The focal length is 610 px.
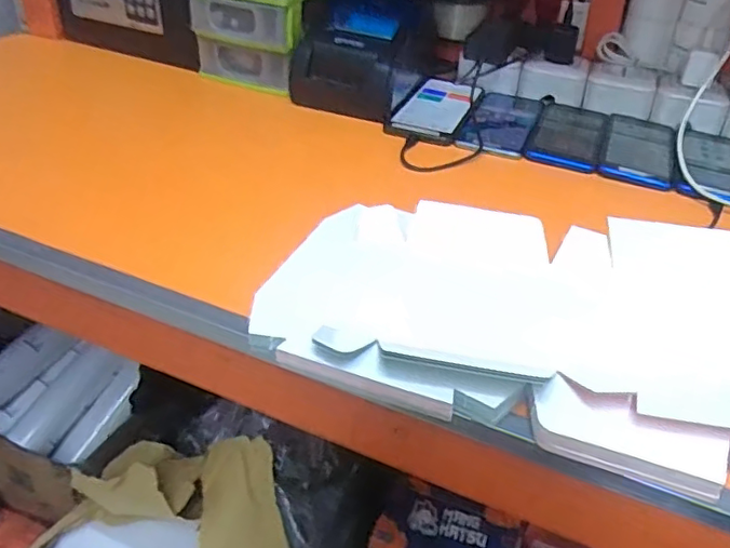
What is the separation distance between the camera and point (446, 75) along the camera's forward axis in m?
0.859

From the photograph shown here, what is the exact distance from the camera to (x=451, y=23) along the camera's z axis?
2.752 feet

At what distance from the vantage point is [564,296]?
423mm

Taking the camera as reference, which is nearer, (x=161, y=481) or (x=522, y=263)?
(x=522, y=263)

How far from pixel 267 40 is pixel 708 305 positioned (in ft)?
1.825

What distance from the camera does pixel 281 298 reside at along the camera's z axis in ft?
1.304

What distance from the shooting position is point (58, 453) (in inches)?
40.11

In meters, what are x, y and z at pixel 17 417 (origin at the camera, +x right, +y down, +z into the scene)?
(-0.534, 0.219, 1.010)

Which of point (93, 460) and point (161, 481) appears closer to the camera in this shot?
point (161, 481)

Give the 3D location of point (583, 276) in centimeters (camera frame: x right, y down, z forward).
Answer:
(15.7, 0.1, 43.1)

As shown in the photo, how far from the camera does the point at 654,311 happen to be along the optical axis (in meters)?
0.409

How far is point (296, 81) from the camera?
726 mm

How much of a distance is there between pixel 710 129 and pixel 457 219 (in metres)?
0.437

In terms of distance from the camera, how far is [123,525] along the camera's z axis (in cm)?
89.5

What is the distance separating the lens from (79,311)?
111.0cm

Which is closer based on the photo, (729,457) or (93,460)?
(729,457)

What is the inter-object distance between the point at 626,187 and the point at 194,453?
69.1 centimetres

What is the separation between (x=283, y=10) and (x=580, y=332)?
51.1cm

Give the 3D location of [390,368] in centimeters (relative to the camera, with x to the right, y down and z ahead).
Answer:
(1.5, 5.3, 35.8)

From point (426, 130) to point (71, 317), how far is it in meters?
0.752

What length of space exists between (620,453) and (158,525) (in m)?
0.768

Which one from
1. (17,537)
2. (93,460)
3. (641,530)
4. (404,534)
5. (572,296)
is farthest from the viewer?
(17,537)

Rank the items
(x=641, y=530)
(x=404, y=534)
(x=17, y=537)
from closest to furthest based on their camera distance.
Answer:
1. (x=641, y=530)
2. (x=404, y=534)
3. (x=17, y=537)
